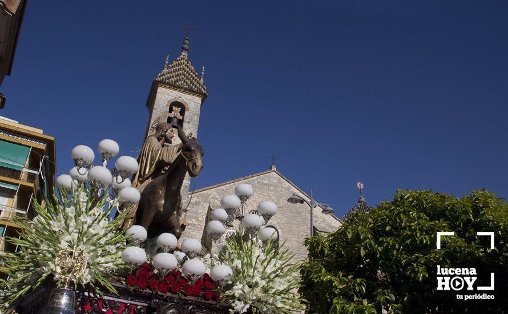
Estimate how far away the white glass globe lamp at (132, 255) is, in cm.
550.0
